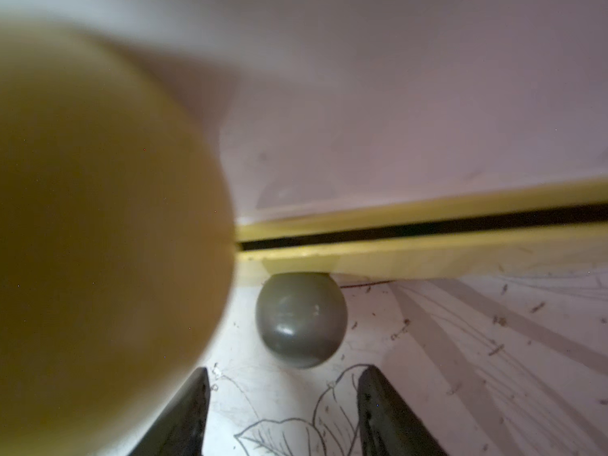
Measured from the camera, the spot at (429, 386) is 10.0 centimeters away.
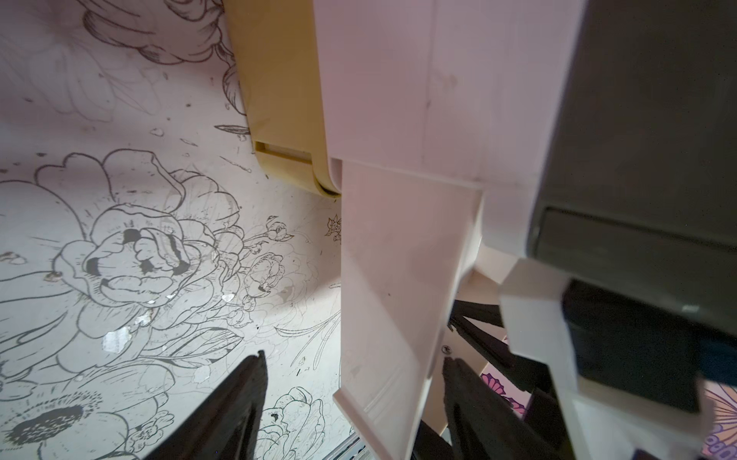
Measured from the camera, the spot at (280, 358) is 21.4 centimeters away.
